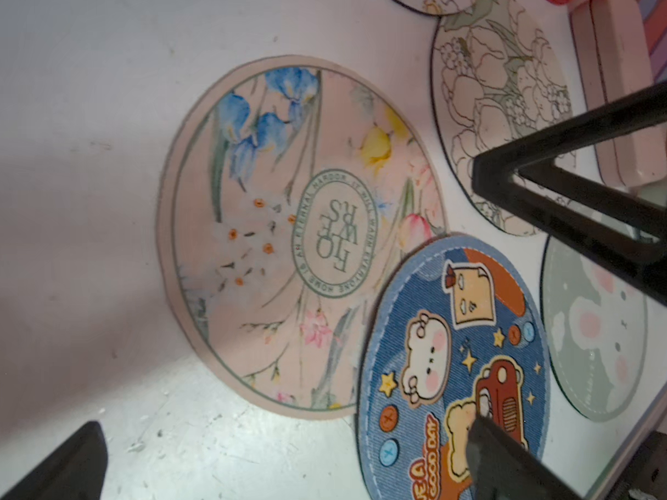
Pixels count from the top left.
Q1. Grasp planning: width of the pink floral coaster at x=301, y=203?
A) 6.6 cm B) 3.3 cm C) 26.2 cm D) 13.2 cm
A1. D)

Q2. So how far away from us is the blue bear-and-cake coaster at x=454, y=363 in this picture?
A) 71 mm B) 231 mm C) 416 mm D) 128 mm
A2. B)

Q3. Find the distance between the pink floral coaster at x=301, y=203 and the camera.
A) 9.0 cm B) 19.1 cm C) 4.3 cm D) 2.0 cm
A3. B)

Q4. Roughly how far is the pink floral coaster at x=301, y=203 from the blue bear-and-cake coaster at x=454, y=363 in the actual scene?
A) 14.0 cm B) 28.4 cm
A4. A)

